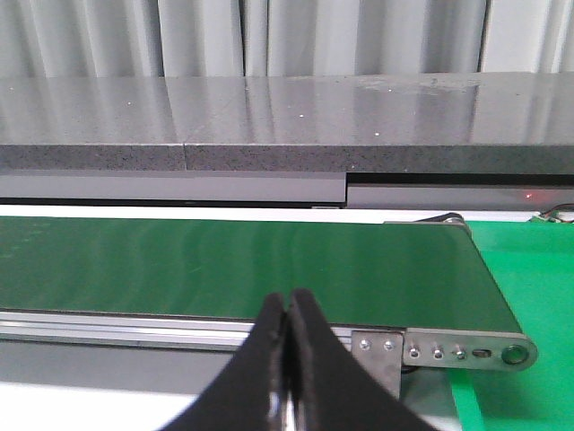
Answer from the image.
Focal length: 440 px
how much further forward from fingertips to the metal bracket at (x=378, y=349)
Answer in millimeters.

147 millimetres

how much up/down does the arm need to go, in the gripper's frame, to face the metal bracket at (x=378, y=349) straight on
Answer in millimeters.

Down: 124 millimetres

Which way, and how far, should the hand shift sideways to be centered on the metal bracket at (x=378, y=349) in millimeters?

Right: 59 millimetres

